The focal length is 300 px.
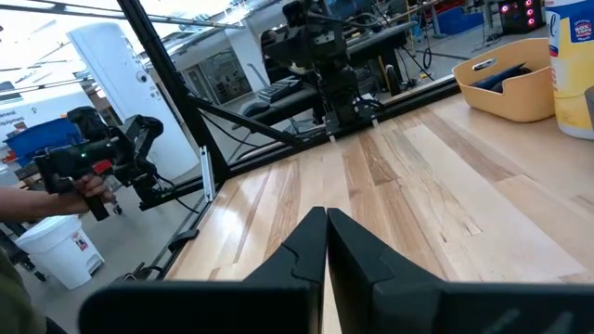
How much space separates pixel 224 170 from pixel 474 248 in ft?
2.116

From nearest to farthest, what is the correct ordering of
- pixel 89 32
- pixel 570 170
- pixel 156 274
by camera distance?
pixel 570 170 < pixel 156 274 < pixel 89 32

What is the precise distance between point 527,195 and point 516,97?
0.617 ft

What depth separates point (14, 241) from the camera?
8.282ft

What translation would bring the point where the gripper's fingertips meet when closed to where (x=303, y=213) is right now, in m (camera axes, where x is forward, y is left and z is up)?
(0.384, 0.001, -0.055)

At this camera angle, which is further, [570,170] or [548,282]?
[570,170]

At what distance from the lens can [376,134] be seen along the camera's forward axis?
2.199 ft

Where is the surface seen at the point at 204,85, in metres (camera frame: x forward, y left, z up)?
(5.171, 1.587, 1.428)

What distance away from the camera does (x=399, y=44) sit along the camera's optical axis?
1161 millimetres

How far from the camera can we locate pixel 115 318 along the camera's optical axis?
3.6 cm

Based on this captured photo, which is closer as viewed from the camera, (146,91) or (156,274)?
(156,274)

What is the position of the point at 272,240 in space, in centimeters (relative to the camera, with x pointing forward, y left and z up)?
(45.8, 3.7, -10.9)

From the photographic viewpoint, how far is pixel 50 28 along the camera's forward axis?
139.79 inches

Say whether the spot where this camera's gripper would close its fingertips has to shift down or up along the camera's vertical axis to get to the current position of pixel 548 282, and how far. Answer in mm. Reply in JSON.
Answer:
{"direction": "down", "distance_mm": 72}

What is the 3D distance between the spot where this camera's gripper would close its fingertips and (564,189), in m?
0.340

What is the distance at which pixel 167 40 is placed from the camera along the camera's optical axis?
490.4 cm

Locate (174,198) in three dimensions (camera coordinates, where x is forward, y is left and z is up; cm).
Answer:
(86.7, 35.4, -8.4)

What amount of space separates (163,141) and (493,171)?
431.6 cm

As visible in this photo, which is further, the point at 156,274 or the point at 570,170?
the point at 156,274

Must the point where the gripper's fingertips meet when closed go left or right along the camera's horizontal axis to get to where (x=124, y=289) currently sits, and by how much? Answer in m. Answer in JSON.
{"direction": "left", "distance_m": 0.031}

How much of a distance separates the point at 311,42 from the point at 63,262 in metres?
2.967

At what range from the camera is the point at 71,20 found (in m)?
3.543

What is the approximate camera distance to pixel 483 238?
0.302 meters

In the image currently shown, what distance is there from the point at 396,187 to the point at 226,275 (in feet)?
0.910

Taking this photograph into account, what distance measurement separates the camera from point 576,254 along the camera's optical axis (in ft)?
0.819

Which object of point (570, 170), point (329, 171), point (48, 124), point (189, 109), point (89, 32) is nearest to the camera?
point (570, 170)

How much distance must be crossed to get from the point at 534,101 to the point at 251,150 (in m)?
0.672
